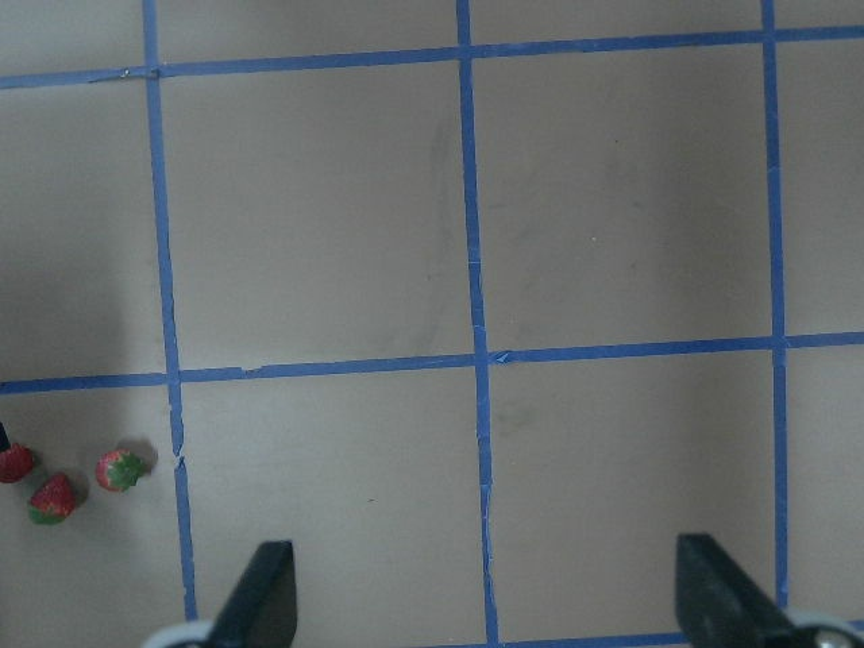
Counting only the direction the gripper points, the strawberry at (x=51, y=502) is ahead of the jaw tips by 0.300 metres.
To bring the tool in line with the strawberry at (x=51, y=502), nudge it left.
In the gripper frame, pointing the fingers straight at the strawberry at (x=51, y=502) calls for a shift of 0.305 metres left and 0.108 metres down.
